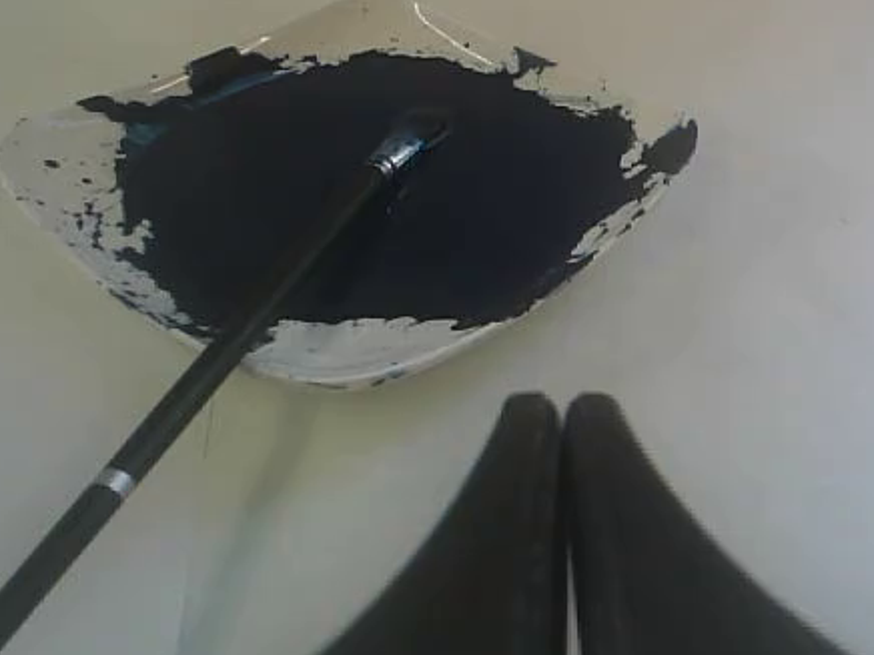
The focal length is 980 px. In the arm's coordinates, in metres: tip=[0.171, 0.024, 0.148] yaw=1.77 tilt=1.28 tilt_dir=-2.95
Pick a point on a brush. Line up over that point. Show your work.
Brush: at (207, 381)
Going straight down, the gripper lands: below the image
Gap right in the image ≈ -0.093 m
Gap up in the image ≈ 0.131 m
Image right, in the arm's axes = (cos(yaw), sin(yaw)) = (cos(1.77), sin(1.77)) = (-0.198, 0.980)
Image up, in the arm's axes = (-sin(yaw), cos(yaw)) = (-0.980, -0.198)
Move = gap right × image right + gap up × image up = -0.093 × (-0.198, 0.980) + 0.131 × (-0.980, -0.198) = (-0.110, -0.117) m
New position = tip + move = (0.171, 0.024) + (-0.110, -0.117) = (0.061, -0.093) m
Distance to move = √((-0.110)² + (-0.117)²) = 0.161 m
Lined up before the move (within 0.02 m)? 0.161 ≥ 0.02, so no
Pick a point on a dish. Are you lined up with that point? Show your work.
Dish: at (367, 351)
Going straight down, the gripper lands: below the image
Gap right in the image ≈ -0.052 m
Gap up in the image ≈ 0.169 m
Image right, in the arm's axes = (cos(yaw), sin(yaw)) = (cos(1.77), sin(1.77)) = (-0.198, 0.980)
Image up, in the arm's axes = (-sin(yaw), cos(yaw)) = (-0.980, -0.198)
Move = gap right × image right + gap up × image up = -0.052 × (-0.198, 0.980) + 0.169 × (-0.980, -0.198) = (-0.155, -0.084) m
New position = tip + move = (0.171, 0.024) + (-0.155, -0.084) = (0.016, -0.060) m
Distance to move = √((-0.155)² + (-0.084)²) = 0.176 m
Lined up (within 0.02 m)? 0.176 ≥ 0.02, so no
